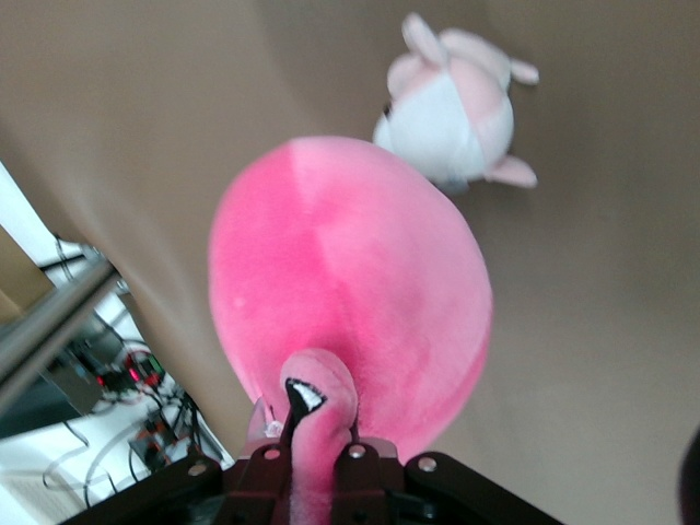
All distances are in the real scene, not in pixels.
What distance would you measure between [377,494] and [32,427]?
728 mm

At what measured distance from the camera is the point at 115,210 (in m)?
0.538

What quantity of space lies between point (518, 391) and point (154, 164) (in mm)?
610

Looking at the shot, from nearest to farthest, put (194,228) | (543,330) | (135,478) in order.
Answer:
(194,228) < (543,330) < (135,478)

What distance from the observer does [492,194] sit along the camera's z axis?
50.7cm

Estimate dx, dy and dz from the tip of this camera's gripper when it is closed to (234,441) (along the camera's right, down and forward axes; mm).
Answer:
(-199, 255, 585)

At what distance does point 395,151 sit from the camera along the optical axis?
345 millimetres

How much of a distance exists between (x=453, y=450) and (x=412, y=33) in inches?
26.10

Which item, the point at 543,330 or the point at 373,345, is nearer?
the point at 373,345

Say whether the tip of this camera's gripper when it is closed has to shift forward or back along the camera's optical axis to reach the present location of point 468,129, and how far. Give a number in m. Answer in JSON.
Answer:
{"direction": "forward", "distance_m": 0.155}

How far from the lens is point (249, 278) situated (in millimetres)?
165

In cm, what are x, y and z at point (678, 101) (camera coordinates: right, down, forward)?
(35.0, -17.5, 45.1)

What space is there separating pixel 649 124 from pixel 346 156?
1.475 ft

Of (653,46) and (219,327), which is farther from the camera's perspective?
(653,46)

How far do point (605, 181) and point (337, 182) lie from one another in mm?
448

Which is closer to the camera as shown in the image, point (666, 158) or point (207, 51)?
point (207, 51)

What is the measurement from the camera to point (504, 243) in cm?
53.7

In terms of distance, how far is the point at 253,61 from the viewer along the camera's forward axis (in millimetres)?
447

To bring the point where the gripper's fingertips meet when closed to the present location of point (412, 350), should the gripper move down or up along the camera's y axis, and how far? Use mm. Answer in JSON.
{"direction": "up", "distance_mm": 26}

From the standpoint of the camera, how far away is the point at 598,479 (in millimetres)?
757

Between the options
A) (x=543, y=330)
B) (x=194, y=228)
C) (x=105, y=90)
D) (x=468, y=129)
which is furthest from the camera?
(x=543, y=330)

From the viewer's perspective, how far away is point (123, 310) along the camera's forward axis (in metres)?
0.617

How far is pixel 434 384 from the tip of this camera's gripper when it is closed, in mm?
45

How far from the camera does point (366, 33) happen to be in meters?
0.430

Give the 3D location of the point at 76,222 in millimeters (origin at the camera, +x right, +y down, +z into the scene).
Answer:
(-362, -54, 548)

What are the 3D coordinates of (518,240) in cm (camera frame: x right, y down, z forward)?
(21.0, -3.1, 53.4)

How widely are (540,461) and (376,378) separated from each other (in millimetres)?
731
